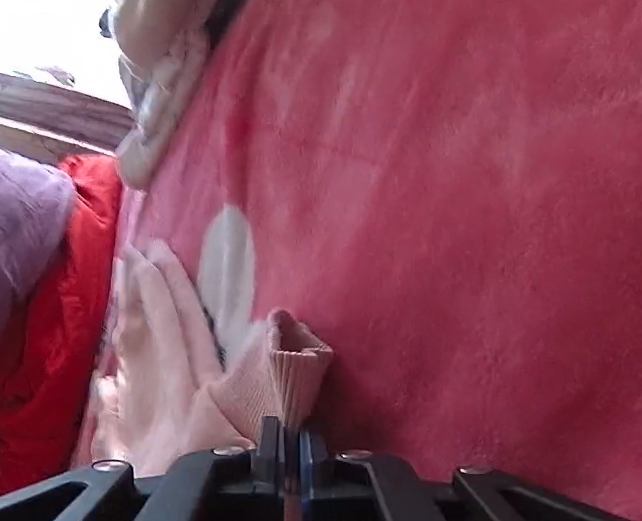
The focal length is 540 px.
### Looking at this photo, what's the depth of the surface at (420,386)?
14.4 centimetres

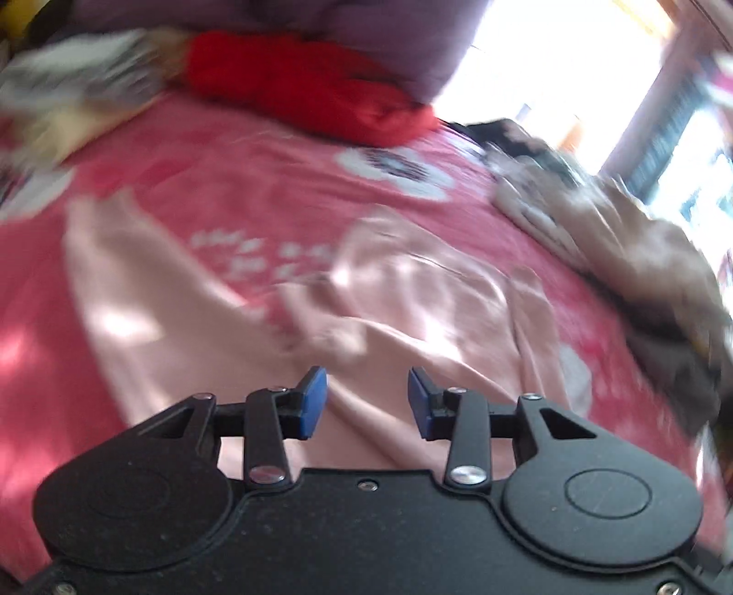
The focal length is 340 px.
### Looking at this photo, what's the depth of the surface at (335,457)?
17.2 centimetres

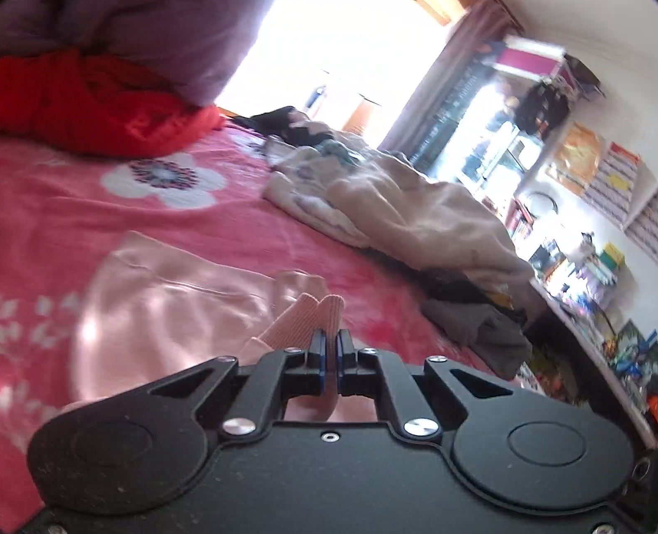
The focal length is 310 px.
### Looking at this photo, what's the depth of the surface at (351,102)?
313.1 centimetres

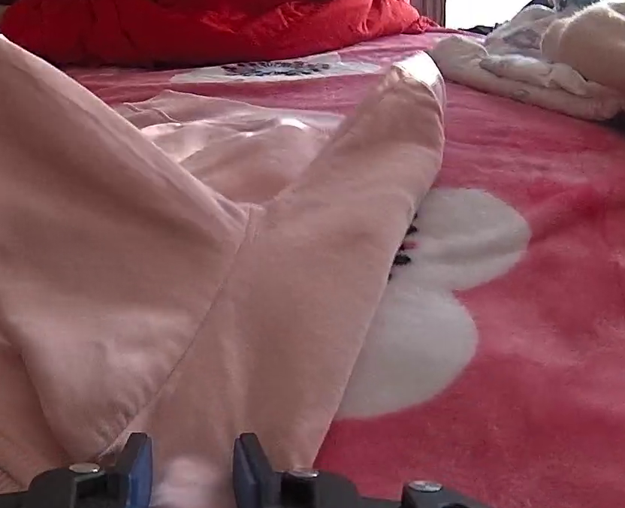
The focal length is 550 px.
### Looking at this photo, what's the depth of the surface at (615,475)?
15.2 centimetres

